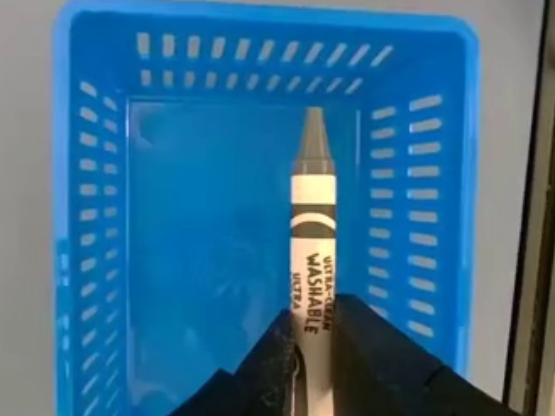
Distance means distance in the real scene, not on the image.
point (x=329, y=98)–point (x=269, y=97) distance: 2.2 cm
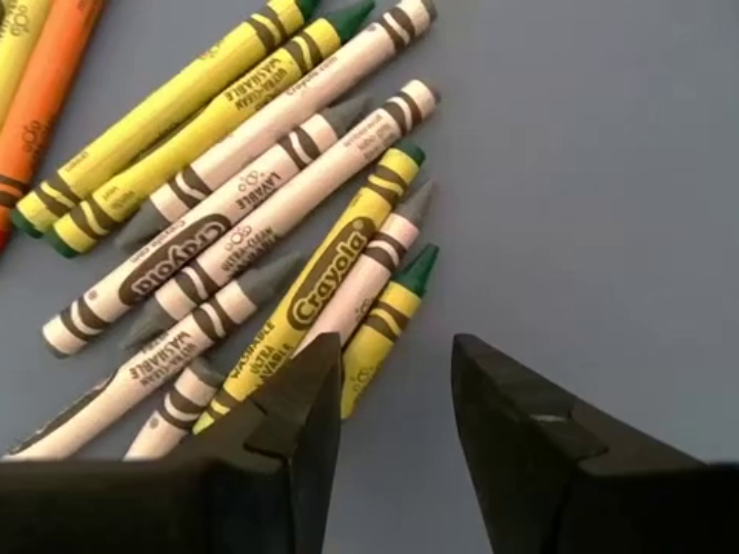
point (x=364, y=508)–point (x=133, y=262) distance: 7.6 cm
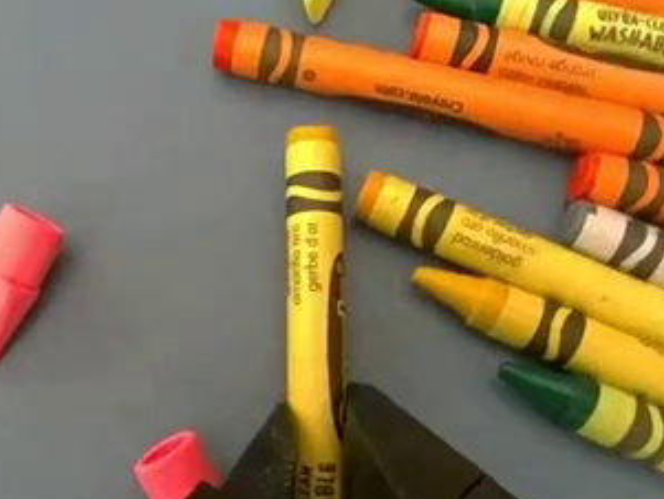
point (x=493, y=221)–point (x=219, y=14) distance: 5.8 cm
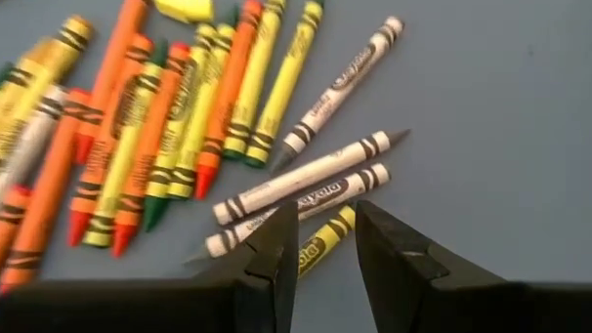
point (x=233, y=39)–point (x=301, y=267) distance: 10.1 cm
